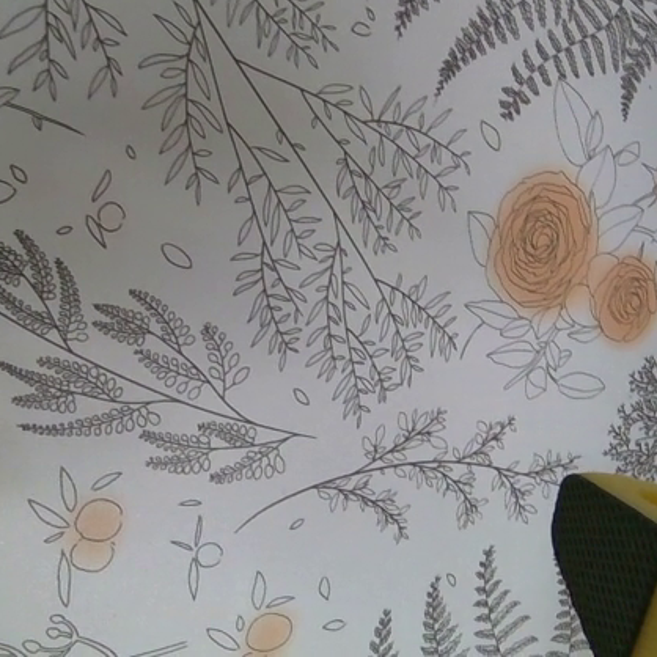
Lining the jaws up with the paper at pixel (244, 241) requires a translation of 0.1 cm to the left and 1.9 cm up.
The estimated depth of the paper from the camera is 14.0 cm.
